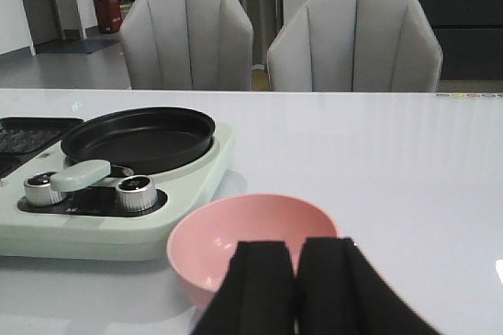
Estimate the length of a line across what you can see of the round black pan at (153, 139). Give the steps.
Real span ≈ 16.2 cm
Edges: (62, 140), (211, 140)
Apparent span = 211 - 62 = 149 px
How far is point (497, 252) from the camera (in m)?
0.42
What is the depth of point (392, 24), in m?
1.27
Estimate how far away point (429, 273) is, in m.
0.39
